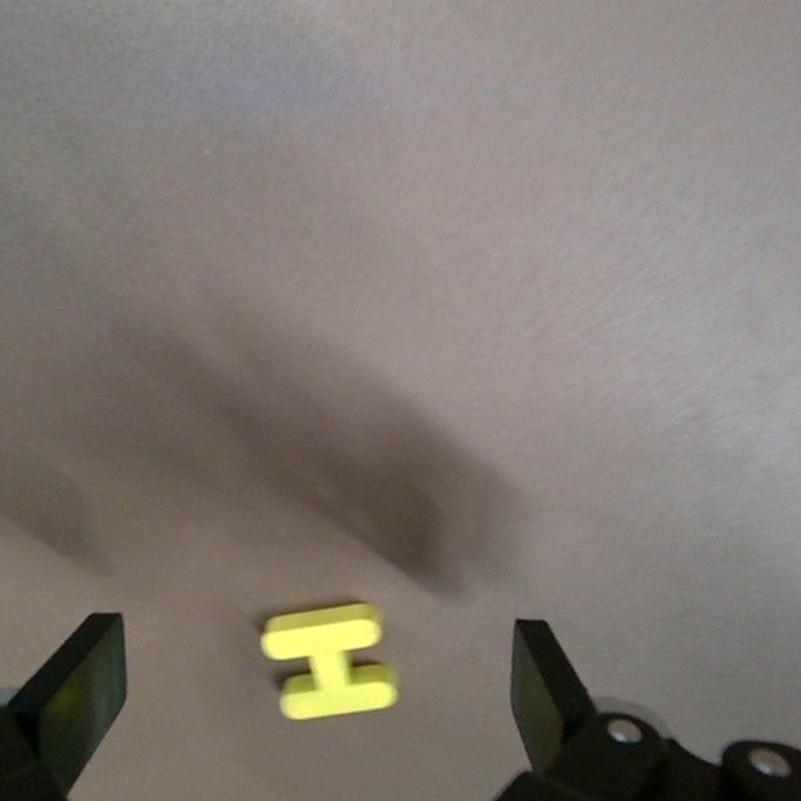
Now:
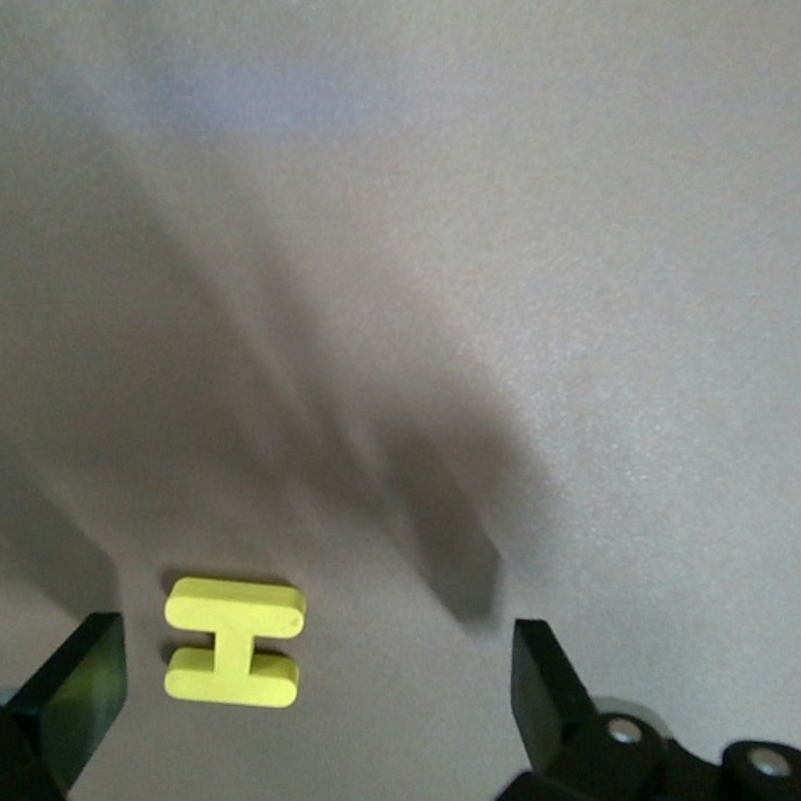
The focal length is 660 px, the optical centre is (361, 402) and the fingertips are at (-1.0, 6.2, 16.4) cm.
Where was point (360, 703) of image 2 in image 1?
[456, 690]
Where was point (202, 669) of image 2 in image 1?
[310, 689]
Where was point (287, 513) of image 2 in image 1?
[335, 535]
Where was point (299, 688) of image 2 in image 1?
[399, 687]
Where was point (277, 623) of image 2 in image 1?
[357, 635]
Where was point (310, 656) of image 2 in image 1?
[398, 659]
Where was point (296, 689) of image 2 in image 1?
[395, 689]
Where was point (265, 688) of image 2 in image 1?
[367, 693]
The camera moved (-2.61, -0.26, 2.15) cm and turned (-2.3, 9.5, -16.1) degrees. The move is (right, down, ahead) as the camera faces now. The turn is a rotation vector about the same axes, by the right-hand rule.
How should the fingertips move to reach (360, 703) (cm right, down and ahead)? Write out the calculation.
Same point in image 1: (456, 690)
Lens distortion: small
With the camera's turn undone = (456, 690) rotated by (2.3, -9.5, 16.1) degrees = (268, 659)
Shift in x = 268 − 360 = -92 px
Pixels from centre = 268 − 361 = -93 px
Depth = (focal length × move right − pixels from centre × move ahead) / shift = (660 × (-2.61) − (-93) × 2.15) / (-92) = (-1722.6 − (-199.95)) / (-92) = -1522.65 / (-92) = 16.6 cm
Right of the camera = (x − centre x) × depth / focal length = (360 − 361) × 16.6 / 660 = 0.0 cm
Down from the camera = (y − centre y) × depth / focal length = (703 − 402) × 16.6 / 660 = 7.6 cm
From the fingertips = (right, down, depth) − fingertips = (0.0, 7.6, 16.6) − (-1.0, 6.2, 16.4) = (1.0, 1.4, 0.2) cm
Between the fingers? maybe
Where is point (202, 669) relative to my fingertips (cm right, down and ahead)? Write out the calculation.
Same point in image 1: (310, 689)
Lens distortion: small
With the camera's turn undone = (310, 689) rotated by (2.3, -9.5, 16.1) degrees = (124, 627)
Shift in x = 124 − 202 = -78 px
Pixels from centre = 124 − 361 = -237 px
Depth = (focal length × move right − pixels from centre × move ahead) / shift = (660 × (-2.61) − (-237) × 2.15) / (-78) = (-1722.6 − (-509.55)) / (-78) = -1213.05 / (-78) = 15.6 cm
Right of the camera = (x − centre x) × depth / focal length = (202 − 361) × 15.6 / 660 = -3.8 cm
Down from the camera = (y − centre y) × depth / focal length = (669 − 402) × 15.6 / 660 = 6.3 cm
From the fingertips = (right, down, depth) − fingertips = (-3.8, 6.3, 15.6) − (-1.0, 6.2, 16.4) = (-2.8, 0.1, -0.8) cm
Between the fingers? maybe
